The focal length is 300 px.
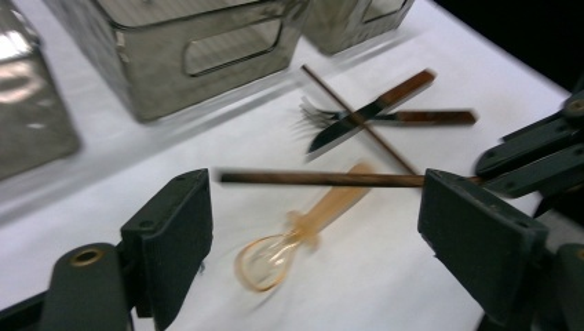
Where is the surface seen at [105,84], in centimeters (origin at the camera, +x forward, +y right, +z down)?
(22.0, -13.8, -6.0)

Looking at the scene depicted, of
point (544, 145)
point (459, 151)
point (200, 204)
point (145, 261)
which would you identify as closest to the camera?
point (145, 261)

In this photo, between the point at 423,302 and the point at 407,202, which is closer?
the point at 423,302

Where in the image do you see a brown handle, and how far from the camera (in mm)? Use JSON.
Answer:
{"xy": [401, 116], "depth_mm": 279}

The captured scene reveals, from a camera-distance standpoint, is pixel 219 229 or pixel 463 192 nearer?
pixel 463 192

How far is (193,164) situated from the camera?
0.205m

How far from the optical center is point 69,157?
0.601ft

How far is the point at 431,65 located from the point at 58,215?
389mm

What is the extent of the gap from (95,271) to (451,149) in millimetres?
301

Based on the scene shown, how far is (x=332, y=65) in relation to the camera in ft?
1.010

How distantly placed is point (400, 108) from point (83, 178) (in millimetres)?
272

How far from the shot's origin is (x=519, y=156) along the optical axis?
13.4 centimetres

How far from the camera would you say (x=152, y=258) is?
0.063 metres

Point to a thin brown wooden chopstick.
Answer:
(324, 181)

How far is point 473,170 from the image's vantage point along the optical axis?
5.71 inches

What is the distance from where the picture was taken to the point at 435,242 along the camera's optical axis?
3.56 inches

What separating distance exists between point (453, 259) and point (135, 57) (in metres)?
0.177

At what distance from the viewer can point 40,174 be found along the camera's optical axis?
0.569 ft

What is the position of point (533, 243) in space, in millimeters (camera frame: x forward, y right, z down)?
(62, 50, 16)

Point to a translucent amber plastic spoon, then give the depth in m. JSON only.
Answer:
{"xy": [303, 228], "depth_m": 0.190}
